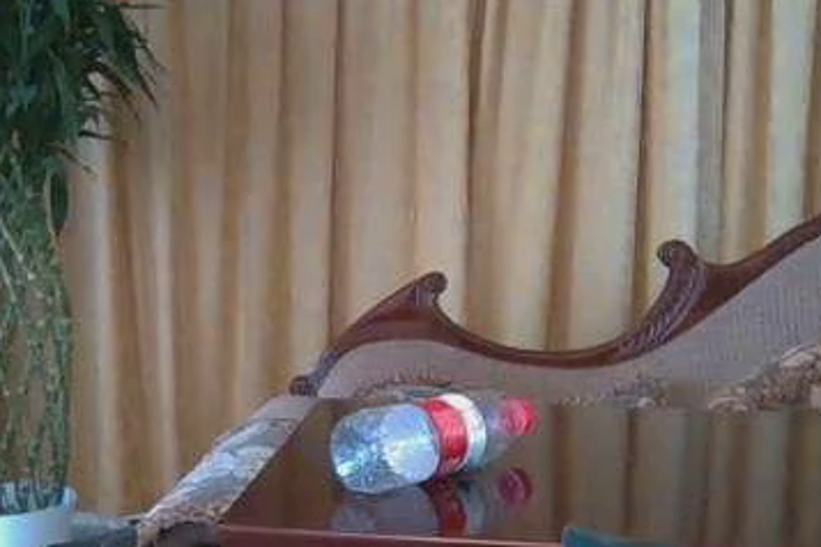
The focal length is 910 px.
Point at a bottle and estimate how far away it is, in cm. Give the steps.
Location: (387, 449)
Opposite edges: (427, 401), (441, 473)
Apparent span = sqrt((441 - 427)^2 + (473 - 401)^2) = 73 px
Physical span ≈ 5.6 cm
Depth = focal length * physical span / apparent span = 910 * 5.6 / 73 = 69.8 cm
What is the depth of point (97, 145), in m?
2.761
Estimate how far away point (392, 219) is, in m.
2.701
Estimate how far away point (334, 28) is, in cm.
264.9
